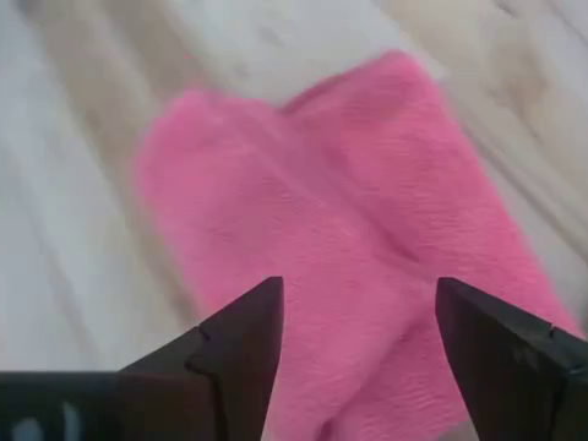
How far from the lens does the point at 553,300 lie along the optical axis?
0.139 meters

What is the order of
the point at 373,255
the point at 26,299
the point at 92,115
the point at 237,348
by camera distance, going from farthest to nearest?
the point at 92,115, the point at 26,299, the point at 373,255, the point at 237,348

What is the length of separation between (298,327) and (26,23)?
0.282 metres

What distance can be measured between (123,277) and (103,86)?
0.393 feet

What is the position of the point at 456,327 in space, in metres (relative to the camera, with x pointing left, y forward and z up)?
(-0.038, 0.090, -0.025)

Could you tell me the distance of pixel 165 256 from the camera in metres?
0.198

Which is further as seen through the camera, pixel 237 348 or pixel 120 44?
pixel 120 44

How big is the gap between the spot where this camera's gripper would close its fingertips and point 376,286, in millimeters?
45

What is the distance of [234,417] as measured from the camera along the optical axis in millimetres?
68

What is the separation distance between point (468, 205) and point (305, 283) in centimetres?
7.3

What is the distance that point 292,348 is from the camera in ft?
0.495

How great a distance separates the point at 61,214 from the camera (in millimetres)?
222

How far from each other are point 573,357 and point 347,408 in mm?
105

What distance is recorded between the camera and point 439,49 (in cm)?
19.4

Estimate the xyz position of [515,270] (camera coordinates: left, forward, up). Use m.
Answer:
(-0.084, 0.145, -0.019)

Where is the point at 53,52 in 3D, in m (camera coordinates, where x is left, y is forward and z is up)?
(0.154, 0.265, 0.108)

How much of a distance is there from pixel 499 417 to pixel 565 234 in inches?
4.43

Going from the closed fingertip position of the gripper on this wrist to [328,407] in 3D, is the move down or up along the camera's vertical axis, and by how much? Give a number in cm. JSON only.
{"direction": "down", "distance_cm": 4.9}

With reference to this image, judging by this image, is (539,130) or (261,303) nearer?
(261,303)

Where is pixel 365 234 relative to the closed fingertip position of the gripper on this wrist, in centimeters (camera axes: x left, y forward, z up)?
(-1.1, 5.1, 1.4)

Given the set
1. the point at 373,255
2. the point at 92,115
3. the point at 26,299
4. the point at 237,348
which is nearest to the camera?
the point at 237,348

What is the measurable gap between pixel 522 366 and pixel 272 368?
0.053 m

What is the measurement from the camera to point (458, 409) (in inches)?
5.47

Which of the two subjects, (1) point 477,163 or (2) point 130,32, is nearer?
(1) point 477,163

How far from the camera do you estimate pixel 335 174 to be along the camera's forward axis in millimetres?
173

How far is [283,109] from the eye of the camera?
0.201m

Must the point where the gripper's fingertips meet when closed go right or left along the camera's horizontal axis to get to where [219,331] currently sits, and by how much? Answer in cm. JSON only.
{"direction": "left", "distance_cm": 3.2}
